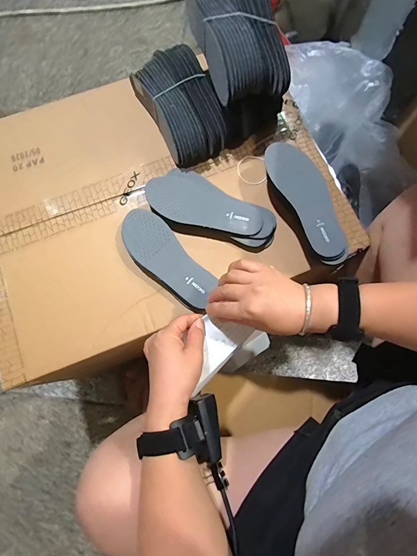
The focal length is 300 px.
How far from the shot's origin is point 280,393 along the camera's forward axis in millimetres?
493

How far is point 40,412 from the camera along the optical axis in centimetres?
74.6

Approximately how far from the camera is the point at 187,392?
1.045 feet

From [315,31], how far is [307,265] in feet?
3.523

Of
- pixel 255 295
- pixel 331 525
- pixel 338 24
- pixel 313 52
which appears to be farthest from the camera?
pixel 338 24

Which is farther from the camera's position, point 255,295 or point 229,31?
point 229,31

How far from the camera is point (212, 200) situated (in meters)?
0.492

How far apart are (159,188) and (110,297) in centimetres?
19.2

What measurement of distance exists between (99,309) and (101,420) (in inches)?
16.17

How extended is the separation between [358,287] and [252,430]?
0.918ft

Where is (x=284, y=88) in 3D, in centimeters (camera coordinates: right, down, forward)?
(11.7, -29.2, 46.9)

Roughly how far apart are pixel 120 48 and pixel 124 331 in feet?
3.669

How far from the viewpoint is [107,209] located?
515 millimetres

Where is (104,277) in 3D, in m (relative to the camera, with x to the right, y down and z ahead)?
(-0.168, -0.001, 0.492)

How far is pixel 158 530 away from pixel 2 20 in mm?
1619

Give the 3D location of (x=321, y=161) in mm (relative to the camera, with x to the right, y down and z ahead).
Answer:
(194, -199, 522)

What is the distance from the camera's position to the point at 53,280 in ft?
1.592

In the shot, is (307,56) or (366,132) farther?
(307,56)

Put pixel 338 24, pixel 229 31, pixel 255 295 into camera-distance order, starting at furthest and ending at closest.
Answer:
pixel 338 24, pixel 229 31, pixel 255 295

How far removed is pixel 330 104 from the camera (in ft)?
2.509

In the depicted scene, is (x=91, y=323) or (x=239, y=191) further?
(x=239, y=191)

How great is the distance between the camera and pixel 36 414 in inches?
29.35

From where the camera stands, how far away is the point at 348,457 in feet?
1.044
